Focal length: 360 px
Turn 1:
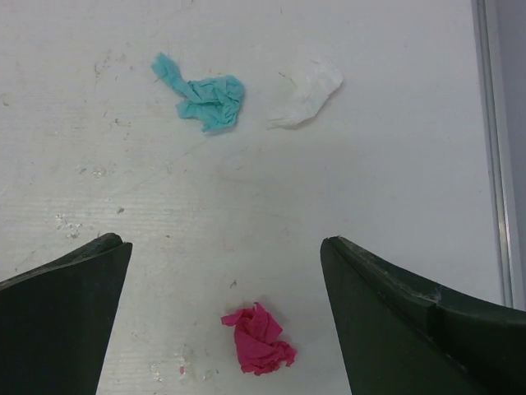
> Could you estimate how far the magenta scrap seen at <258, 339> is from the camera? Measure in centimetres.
26.1 cm
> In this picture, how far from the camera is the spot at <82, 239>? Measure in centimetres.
26.7 cm
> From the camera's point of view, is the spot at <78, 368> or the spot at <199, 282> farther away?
the spot at <199, 282>
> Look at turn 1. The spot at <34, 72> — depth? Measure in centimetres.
28.1 cm
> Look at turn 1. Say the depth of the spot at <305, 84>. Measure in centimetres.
30.1 cm
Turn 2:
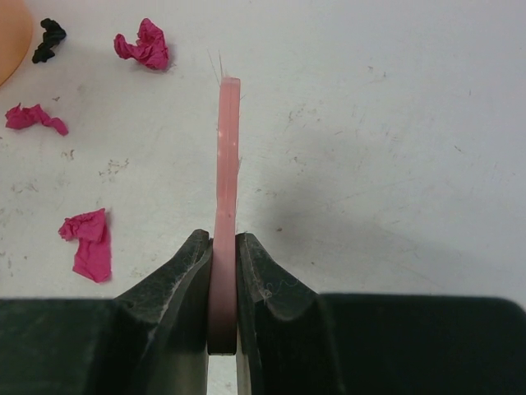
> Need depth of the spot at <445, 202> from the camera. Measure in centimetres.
32.4 cm
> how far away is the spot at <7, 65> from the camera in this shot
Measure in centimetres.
46.4 cm
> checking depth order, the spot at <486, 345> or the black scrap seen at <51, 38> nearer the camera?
the spot at <486, 345>
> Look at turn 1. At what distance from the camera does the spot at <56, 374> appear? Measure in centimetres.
8.3 cm
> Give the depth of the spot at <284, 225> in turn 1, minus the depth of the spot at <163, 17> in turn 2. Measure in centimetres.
-17.6 cm
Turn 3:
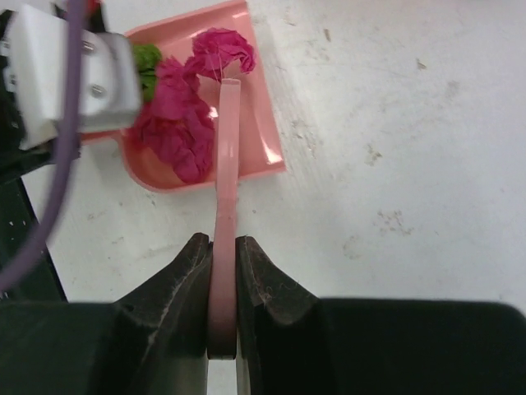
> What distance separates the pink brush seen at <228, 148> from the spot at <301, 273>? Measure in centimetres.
23.2 cm
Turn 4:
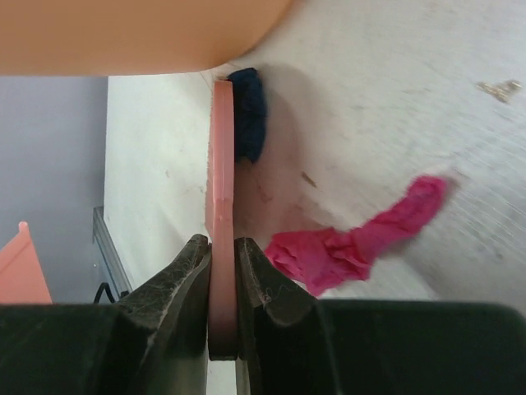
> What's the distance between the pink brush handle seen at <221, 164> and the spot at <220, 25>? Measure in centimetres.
6.9 cm
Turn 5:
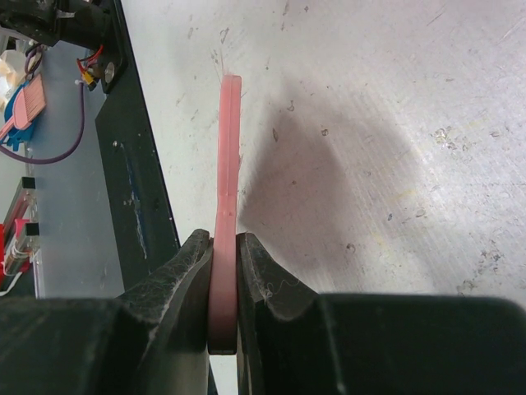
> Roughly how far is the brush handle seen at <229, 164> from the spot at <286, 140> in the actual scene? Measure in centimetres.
11.8 cm
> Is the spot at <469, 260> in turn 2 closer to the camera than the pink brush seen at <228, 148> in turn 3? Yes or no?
no
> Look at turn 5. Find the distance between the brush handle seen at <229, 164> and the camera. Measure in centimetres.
15.9 cm
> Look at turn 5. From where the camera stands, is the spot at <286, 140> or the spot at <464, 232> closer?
the spot at <464, 232>
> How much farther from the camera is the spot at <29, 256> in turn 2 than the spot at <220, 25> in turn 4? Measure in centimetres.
20.2 cm
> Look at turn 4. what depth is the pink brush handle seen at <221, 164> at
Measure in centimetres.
15.2 cm
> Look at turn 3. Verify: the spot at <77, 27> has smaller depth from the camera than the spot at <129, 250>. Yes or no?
yes
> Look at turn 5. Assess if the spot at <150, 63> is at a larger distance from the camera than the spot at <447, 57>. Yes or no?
yes
